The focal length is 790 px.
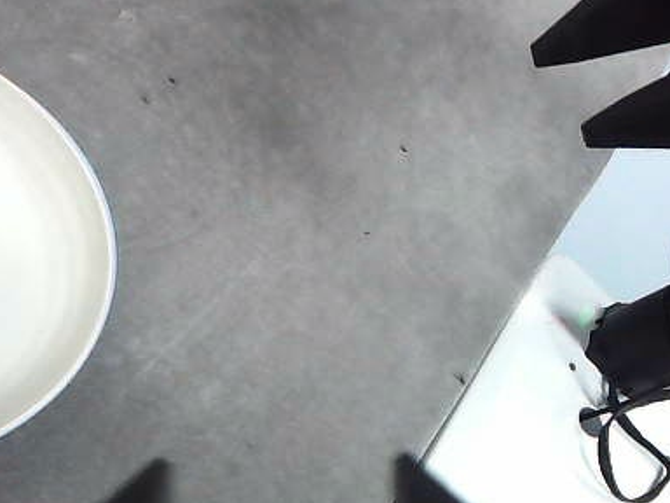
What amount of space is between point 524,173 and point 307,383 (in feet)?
0.87

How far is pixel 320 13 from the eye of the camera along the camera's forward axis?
55.6 cm

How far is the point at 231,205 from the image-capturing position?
0.45 meters

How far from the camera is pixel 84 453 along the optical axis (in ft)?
1.14

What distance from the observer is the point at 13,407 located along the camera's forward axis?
1.014 feet

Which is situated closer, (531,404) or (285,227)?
(285,227)

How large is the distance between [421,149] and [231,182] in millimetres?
157

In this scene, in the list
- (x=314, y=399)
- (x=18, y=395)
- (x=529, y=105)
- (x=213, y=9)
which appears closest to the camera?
(x=18, y=395)

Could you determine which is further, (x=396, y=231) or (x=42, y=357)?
(x=396, y=231)

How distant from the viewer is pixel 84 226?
1.216ft

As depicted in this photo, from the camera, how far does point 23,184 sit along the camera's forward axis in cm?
37.7

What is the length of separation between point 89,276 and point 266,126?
6.80 inches

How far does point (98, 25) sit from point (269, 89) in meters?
0.11

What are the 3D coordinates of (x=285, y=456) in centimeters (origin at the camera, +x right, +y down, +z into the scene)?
(-2.5, 10.5, 39.9)

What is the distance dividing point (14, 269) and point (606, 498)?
37.8 cm

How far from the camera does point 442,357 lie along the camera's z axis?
1.585 feet

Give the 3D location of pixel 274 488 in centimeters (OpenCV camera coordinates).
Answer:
(-3.0, 11.8, 38.9)

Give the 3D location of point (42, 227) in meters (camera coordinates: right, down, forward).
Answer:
(-0.139, -0.011, 0.371)

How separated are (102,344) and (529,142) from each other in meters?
0.38

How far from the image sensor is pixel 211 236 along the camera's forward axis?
0.43m

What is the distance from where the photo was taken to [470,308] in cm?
51.2

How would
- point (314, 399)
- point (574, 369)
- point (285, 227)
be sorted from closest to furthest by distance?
point (314, 399)
point (285, 227)
point (574, 369)

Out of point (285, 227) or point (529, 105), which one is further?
point (529, 105)
